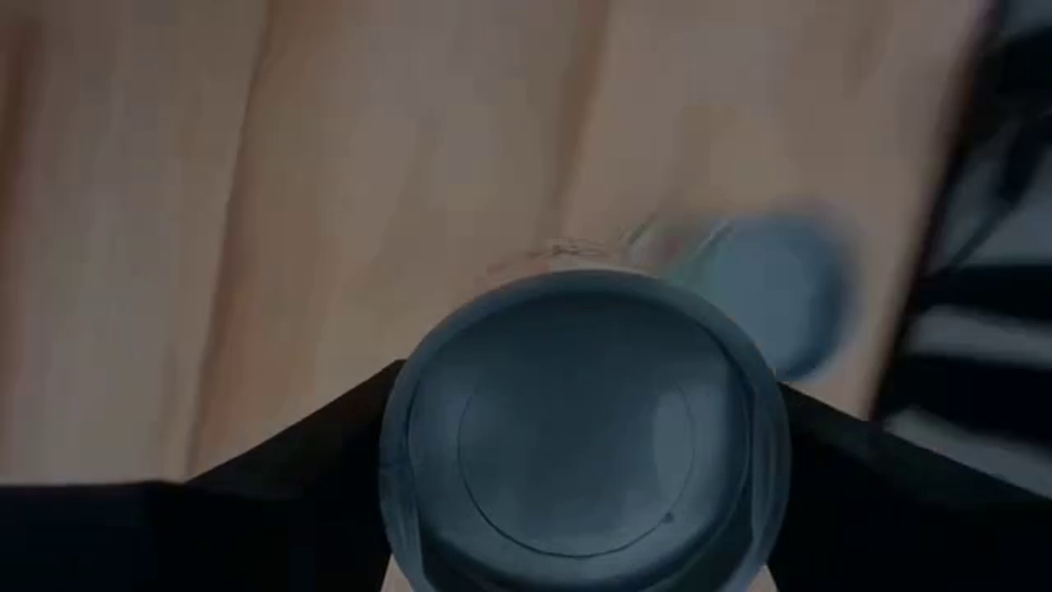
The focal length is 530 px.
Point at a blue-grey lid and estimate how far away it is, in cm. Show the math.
Pixel: (585, 441)
Endpoints: (383, 432), (786, 429)
Size in pixels = sqrt((786 - 383)^2 + (432 - 429)^2) = 403 px
Real size: about 6.1 cm
Depth = focal length * real size / size in pixels = 530 * 6.1 / 403 = 8.0 cm
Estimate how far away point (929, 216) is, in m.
0.277
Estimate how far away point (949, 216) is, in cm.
27.2
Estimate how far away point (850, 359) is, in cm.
28.2
